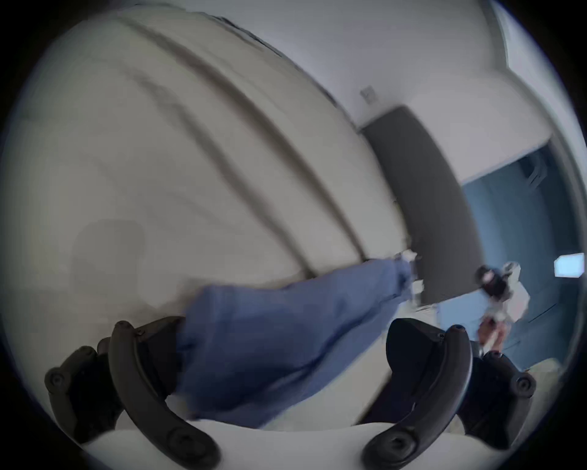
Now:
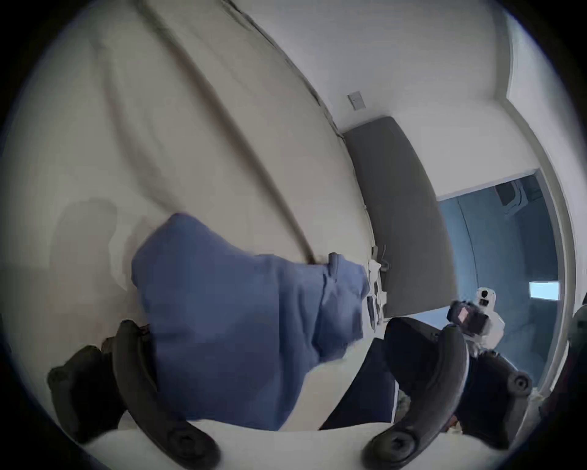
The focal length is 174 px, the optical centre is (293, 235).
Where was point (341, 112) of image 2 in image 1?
[357, 109]
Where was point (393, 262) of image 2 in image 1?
[426, 250]
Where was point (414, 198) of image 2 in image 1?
[439, 185]
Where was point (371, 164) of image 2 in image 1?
[394, 156]
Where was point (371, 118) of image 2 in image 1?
[386, 110]
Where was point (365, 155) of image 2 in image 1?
[387, 148]
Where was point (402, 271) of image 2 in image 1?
[436, 259]
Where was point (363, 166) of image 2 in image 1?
[386, 159]
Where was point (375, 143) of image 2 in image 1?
[395, 135]
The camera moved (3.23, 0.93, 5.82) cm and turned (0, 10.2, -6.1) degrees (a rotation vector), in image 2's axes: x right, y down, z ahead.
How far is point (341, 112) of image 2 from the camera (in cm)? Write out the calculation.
In image 1: (357, 109)
Lens distortion: too large to triangulate
Estimated depth ≈ 117.0 cm
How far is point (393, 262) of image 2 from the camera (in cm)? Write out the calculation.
In image 1: (426, 250)
Lens distortion: too large to triangulate
Estimated depth ≈ 93.5 cm
